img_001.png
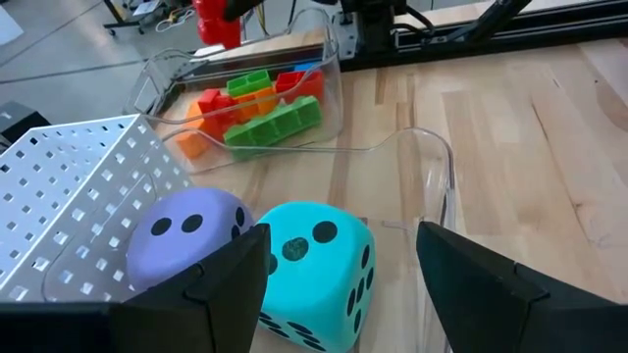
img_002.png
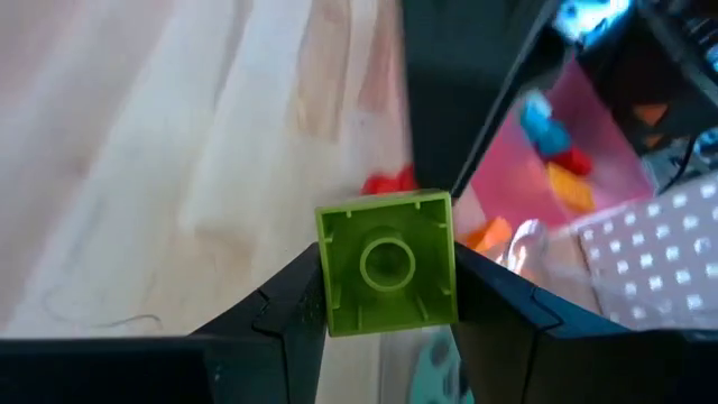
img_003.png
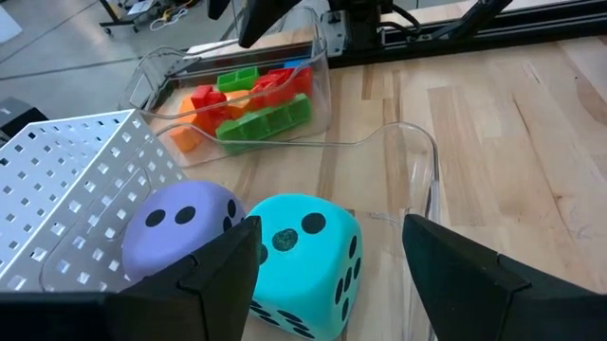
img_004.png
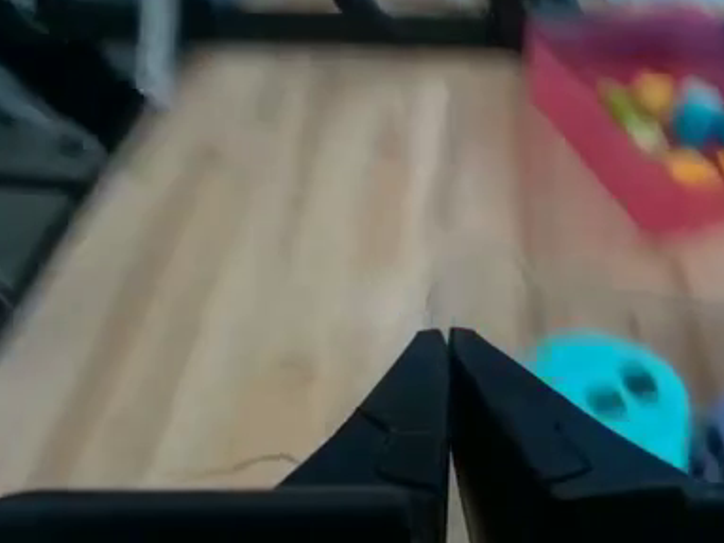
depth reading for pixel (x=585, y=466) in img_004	6 cm
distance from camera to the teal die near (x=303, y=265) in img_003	19 cm
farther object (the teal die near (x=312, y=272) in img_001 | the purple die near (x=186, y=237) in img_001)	the purple die
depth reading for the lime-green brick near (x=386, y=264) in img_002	9 cm
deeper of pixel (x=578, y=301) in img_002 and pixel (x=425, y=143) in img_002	pixel (x=578, y=301) in img_002
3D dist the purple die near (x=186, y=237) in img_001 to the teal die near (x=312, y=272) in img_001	10 cm
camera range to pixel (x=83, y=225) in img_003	24 cm
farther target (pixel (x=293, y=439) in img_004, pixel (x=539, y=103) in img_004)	pixel (x=539, y=103) in img_004
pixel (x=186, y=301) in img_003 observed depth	5 cm
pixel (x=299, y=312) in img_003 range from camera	18 cm
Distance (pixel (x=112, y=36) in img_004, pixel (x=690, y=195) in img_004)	65 cm
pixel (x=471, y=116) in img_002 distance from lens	10 cm
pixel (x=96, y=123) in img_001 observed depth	31 cm
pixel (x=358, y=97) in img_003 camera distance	43 cm
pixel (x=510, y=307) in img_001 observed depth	6 cm
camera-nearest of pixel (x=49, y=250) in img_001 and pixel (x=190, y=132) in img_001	pixel (x=49, y=250) in img_001
